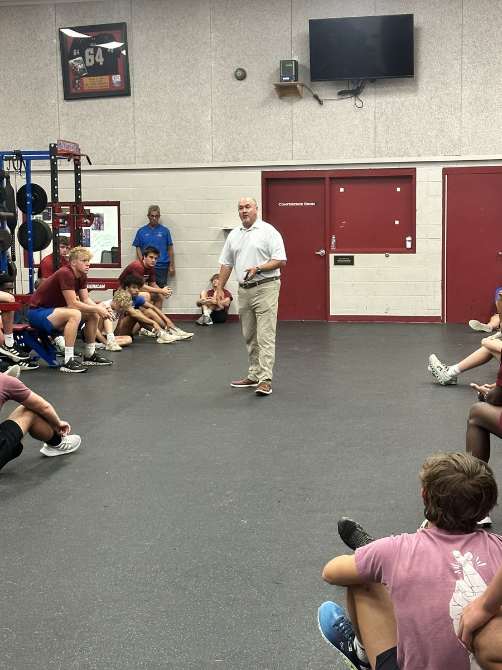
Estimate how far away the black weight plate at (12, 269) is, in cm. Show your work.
Edges: (8, 258), (14, 281)
Real size ~ 27.6 cm
Size in pixels = sqrt((14 - 8)**2 + (281 - 258)**2) = 24 px
Focal length ~ 770 px
Depth = focal length * real size / size in pixels = 770 * 27.6 / 24 = 885.5 cm
